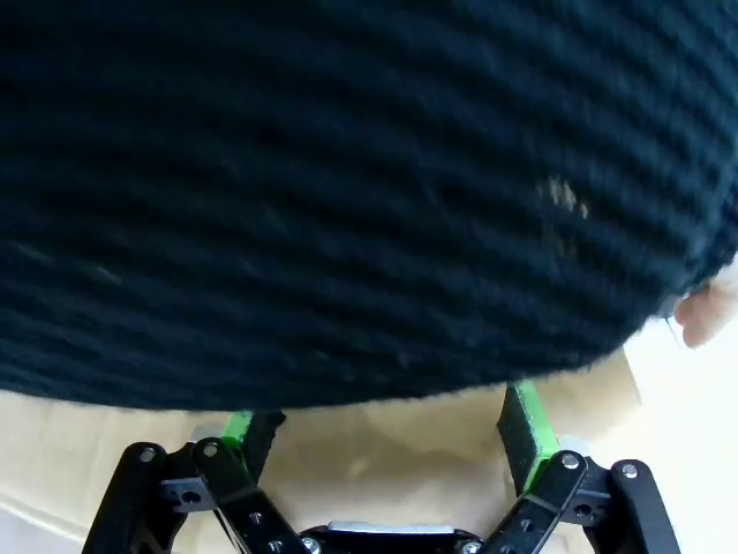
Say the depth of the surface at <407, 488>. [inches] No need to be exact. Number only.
9
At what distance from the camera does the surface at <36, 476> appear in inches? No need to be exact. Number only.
8
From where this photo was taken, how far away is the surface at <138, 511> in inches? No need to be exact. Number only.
4
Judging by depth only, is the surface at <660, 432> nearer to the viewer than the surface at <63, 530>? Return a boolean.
False
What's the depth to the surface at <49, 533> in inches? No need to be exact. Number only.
7
